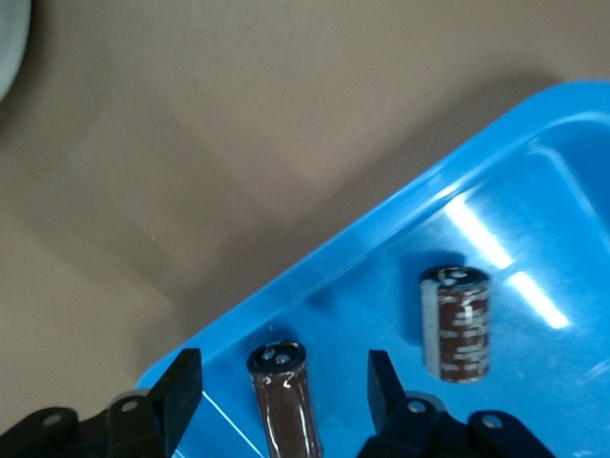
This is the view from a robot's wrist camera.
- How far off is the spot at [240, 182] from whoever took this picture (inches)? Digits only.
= 7.2
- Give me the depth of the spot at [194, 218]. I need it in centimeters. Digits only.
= 18.9
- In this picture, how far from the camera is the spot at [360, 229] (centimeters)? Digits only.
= 15.2
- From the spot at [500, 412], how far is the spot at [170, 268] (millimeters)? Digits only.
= 158
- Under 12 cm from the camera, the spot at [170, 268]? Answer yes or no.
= no
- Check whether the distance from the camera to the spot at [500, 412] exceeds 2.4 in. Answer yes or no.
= yes
